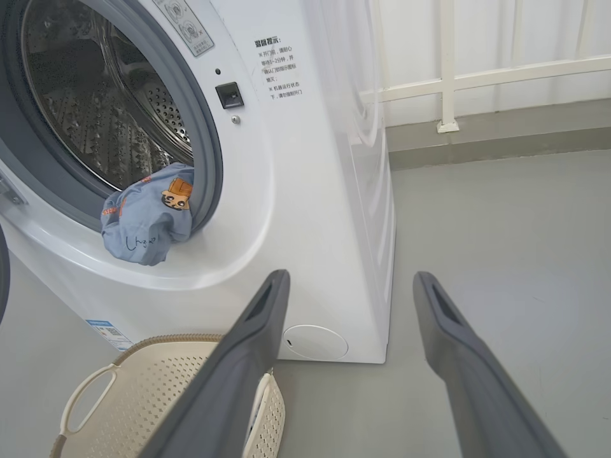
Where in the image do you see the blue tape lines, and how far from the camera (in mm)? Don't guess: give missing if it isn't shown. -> missing
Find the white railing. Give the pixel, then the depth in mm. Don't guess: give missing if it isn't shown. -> 506,70, 870 millimetres
